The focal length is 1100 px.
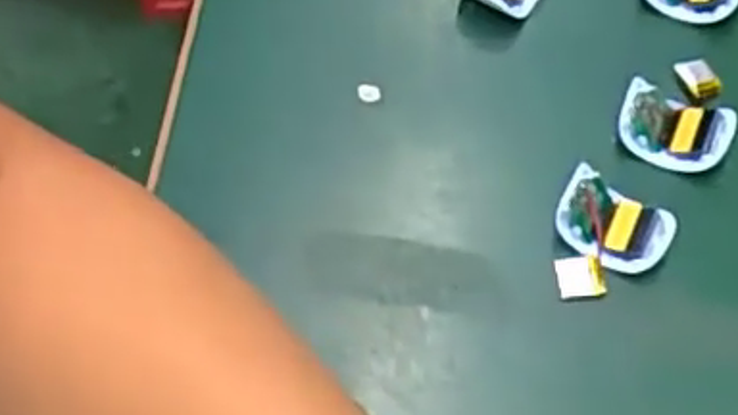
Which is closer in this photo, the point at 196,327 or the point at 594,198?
the point at 196,327

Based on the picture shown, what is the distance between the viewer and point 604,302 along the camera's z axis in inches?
16.92

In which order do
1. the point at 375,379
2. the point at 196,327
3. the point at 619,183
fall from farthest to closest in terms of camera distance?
the point at 619,183
the point at 375,379
the point at 196,327

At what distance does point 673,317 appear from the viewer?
0.43 m

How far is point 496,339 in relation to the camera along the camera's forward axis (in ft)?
1.39

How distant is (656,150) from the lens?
17.91 inches

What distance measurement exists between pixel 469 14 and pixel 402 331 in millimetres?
152

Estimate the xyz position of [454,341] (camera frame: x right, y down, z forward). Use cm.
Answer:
(3.1, 5.0, 42.4)

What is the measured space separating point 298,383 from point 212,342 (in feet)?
0.10

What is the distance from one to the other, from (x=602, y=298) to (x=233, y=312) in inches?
6.02

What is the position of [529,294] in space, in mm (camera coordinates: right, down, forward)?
(60, 33, 429)

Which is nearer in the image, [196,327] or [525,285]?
[196,327]

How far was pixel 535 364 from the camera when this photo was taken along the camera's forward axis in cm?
42.2

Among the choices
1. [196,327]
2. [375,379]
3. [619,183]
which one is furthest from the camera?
[619,183]

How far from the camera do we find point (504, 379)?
0.42 m

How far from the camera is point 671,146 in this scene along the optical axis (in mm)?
459

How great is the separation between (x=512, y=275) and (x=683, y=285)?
0.06m

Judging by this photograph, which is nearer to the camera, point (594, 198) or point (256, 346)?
point (256, 346)

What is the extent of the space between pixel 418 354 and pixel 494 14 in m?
0.16

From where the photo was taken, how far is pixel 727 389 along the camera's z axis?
0.42 metres

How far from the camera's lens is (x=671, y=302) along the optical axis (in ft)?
1.42

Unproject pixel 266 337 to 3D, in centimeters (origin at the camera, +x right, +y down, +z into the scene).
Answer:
(-3.3, 4.1, 34.9)

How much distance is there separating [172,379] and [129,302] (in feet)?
0.10
